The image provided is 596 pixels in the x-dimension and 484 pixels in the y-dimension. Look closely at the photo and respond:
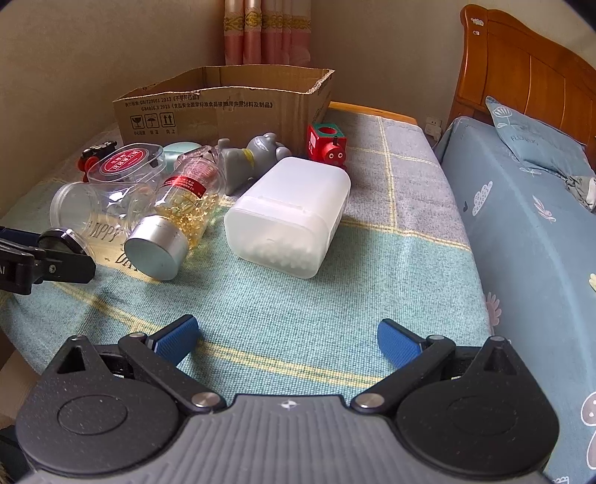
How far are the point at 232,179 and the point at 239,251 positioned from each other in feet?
0.28

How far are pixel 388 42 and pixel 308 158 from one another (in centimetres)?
127.8

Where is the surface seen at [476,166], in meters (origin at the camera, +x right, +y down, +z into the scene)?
(0.650, -0.304, 0.759)

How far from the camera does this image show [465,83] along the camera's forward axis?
87.5cm

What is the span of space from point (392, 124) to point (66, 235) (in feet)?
1.55

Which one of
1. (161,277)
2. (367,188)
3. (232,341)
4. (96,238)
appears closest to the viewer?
(232,341)

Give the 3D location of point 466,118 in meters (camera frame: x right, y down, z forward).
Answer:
(0.782, -0.600, 0.922)

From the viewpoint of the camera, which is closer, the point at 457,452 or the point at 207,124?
the point at 457,452

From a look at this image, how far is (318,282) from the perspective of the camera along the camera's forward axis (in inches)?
7.06

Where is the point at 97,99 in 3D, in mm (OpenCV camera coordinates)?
(-353, -289, 361)

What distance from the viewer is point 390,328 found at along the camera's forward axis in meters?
0.12

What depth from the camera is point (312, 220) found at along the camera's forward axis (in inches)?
6.32

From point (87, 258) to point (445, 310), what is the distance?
24.3cm

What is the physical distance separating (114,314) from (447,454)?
18.6 centimetres

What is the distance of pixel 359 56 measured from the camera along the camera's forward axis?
1086 millimetres

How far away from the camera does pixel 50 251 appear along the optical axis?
4.73 inches

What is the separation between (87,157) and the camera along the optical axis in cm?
22.0

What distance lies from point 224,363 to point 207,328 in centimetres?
2.5

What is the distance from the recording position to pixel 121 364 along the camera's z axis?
0.08 m

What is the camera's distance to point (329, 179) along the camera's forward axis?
19.1 cm

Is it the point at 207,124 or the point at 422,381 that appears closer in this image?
the point at 422,381

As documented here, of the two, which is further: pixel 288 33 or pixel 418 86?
pixel 418 86

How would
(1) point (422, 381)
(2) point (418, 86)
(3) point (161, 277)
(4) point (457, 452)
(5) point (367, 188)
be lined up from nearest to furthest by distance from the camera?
(4) point (457, 452)
(1) point (422, 381)
(3) point (161, 277)
(5) point (367, 188)
(2) point (418, 86)
